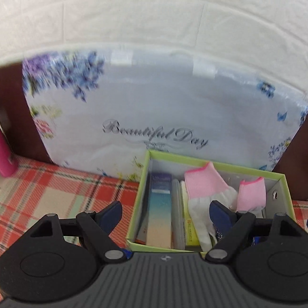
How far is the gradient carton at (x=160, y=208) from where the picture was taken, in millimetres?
The gradient carton at (x=160, y=208) sits about 283 millimetres away.
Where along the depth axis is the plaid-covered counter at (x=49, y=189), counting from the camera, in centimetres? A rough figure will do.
I'd say 33 centimetres.
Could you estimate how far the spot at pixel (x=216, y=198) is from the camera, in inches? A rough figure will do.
I'd estimate 11 inches.
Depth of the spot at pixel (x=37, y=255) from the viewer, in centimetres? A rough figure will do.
It's roughly 5 centimetres from the lens.
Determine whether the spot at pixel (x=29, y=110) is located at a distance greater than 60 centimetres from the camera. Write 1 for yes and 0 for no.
0
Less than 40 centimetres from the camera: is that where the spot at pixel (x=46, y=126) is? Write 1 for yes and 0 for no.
1
